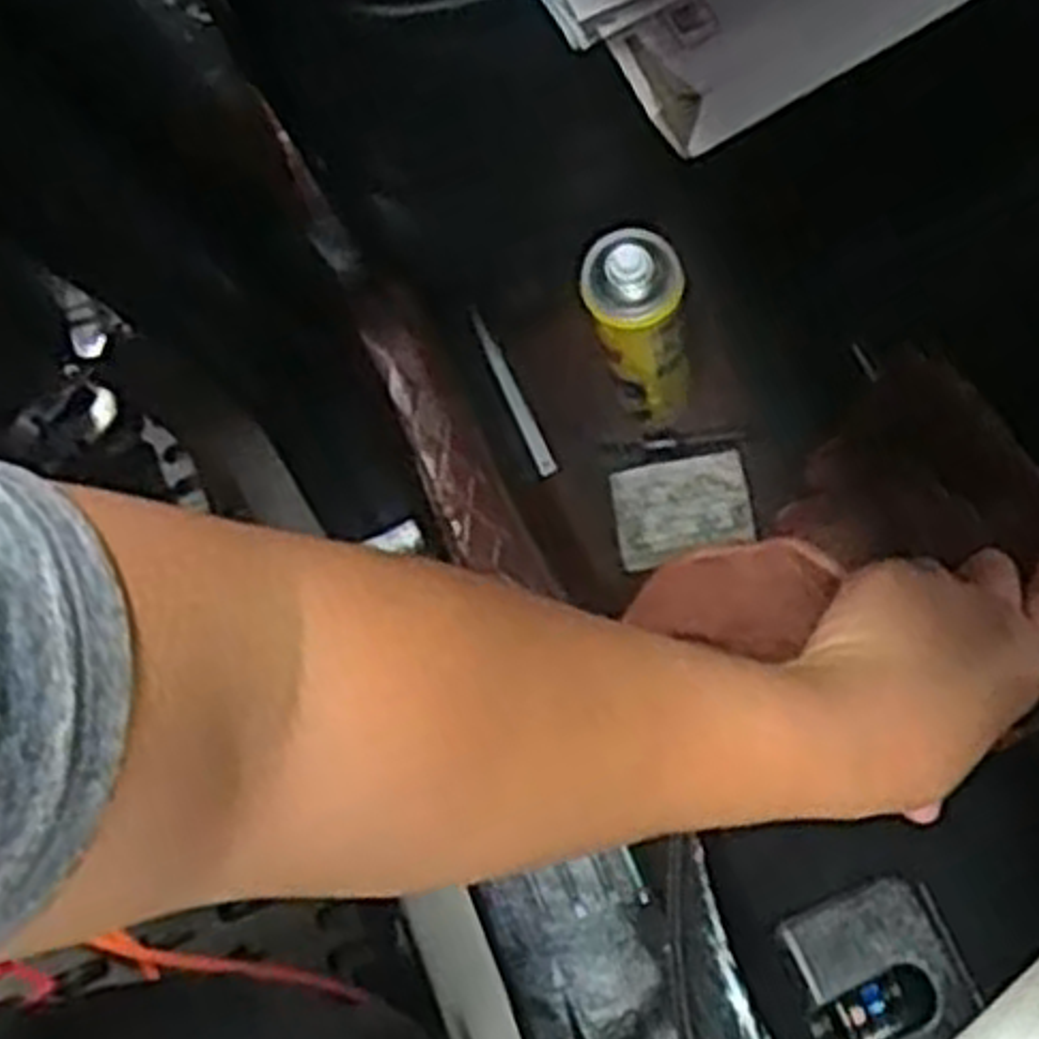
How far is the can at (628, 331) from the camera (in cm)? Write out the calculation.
Endpoints: (596, 239), (675, 429)
Real size ≈ 14.3 cm
Apparent size = √((675 − 596)² + (429 − 239)²) = 206 px
Focal length ≈ 1390 px
Distance from the camera = focal length × real size / apparent size = 1390 × 14.3 / 206 = 96.5 cm
